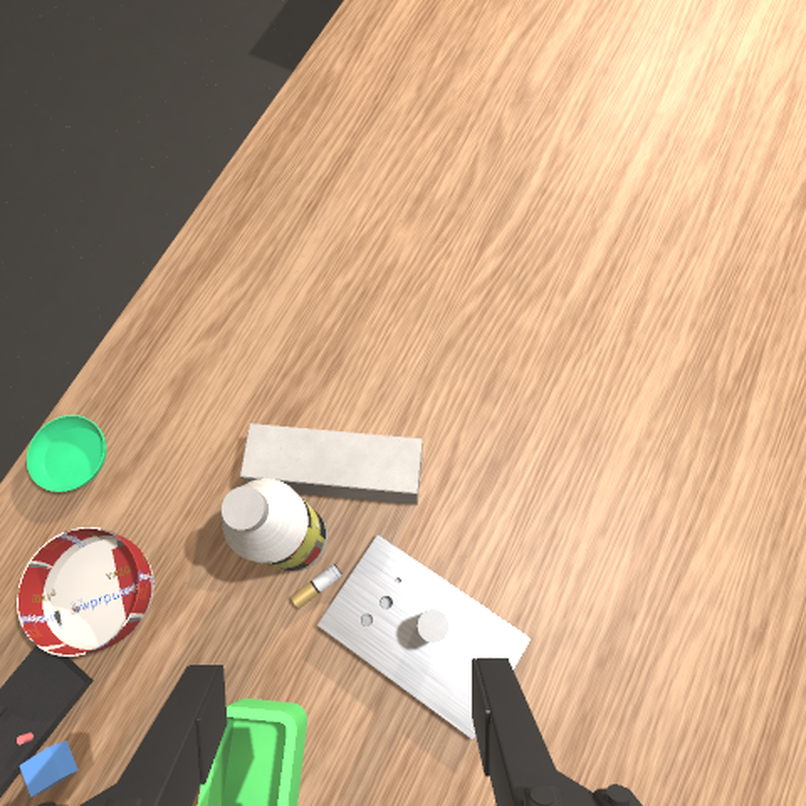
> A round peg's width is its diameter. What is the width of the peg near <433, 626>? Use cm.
~2.5 centimeters
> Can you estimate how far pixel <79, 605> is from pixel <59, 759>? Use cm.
~12.7 centimeters
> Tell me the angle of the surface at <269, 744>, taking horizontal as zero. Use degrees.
~0 deg
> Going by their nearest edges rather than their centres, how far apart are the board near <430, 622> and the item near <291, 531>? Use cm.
~3.5 centimeters
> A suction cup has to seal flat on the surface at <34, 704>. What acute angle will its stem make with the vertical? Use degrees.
~0 deg
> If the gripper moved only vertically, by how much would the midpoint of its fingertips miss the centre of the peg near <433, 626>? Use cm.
~3.0 centimeters
